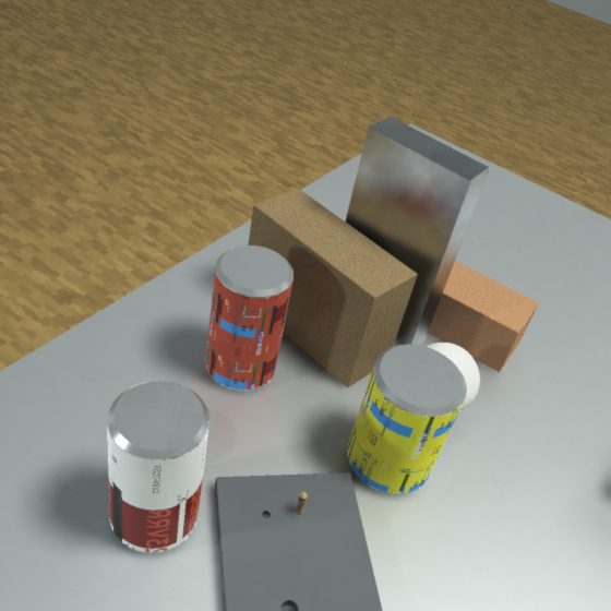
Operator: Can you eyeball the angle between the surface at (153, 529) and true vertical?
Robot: approx. 0 deg
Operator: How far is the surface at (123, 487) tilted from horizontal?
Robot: approx. 90 deg
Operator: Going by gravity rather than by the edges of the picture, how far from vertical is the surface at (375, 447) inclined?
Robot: approx. 0 deg
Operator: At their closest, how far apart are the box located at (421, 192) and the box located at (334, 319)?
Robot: approx. 0.5 cm
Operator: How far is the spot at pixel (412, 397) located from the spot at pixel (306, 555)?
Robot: approx. 14.1 cm
